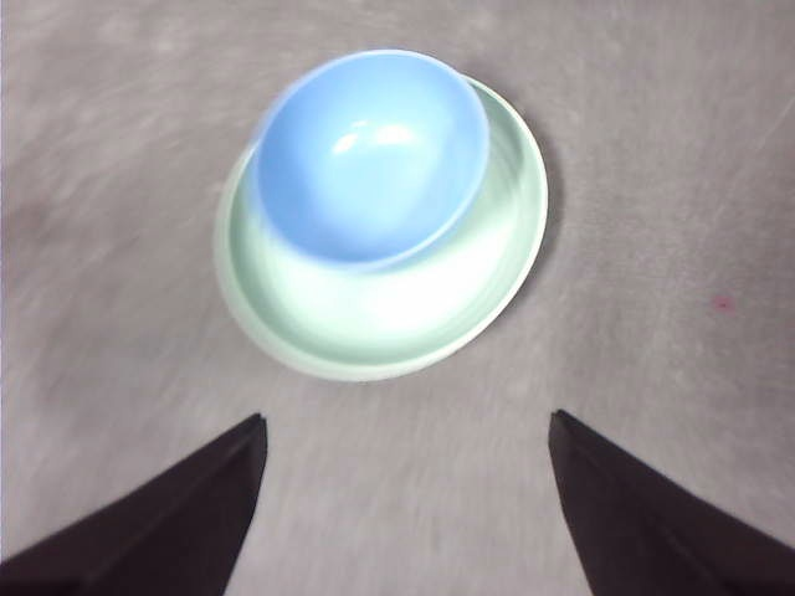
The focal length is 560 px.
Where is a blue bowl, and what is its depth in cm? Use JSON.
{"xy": [368, 164], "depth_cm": 37.4}
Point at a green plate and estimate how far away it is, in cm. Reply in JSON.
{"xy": [336, 323], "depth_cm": 34.3}
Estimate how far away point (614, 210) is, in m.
0.330
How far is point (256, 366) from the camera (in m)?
0.349
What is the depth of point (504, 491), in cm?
29.4
